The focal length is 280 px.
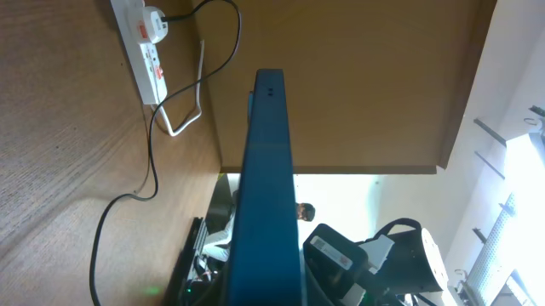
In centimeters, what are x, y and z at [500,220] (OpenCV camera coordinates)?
(206.1, 60.8, 247.7)

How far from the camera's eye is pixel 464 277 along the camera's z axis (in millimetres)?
3098

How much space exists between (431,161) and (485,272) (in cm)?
265.9

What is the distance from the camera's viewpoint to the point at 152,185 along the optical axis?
49.5 cm

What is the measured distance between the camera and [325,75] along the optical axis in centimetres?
82.0

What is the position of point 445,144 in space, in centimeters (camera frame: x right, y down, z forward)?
(56.5, -2.8, 89.7)

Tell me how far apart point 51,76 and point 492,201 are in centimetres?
343.4

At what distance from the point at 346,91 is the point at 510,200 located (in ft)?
7.941

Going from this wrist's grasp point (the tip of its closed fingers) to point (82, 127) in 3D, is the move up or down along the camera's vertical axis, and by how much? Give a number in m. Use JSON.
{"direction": "up", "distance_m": 0.066}

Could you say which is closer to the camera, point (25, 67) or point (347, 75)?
point (25, 67)

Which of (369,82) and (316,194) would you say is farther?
(316,194)

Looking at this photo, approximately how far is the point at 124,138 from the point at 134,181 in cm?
7.1

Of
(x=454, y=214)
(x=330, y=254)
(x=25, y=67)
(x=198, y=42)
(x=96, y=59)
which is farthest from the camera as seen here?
(x=454, y=214)

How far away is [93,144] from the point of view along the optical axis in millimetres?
350

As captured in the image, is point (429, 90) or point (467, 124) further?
point (467, 124)

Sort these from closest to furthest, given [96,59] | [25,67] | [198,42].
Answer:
[25,67]
[96,59]
[198,42]

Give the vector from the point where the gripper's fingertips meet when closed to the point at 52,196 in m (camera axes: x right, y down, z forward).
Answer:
(-0.230, 0.012, 0.191)

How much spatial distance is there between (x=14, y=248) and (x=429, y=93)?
94.5 cm

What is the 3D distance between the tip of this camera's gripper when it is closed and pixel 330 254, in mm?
111

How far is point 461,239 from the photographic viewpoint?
3.131 metres

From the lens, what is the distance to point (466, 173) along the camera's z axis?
2.750m

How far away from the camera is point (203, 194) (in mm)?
783

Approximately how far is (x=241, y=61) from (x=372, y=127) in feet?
1.519

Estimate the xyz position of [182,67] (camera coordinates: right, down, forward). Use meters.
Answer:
(-0.217, -0.208, 0.665)

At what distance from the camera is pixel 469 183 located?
2.792 metres

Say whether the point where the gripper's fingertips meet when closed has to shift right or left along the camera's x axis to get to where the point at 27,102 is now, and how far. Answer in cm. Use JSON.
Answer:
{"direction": "left", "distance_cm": 23.6}

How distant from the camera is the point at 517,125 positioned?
2346 mm
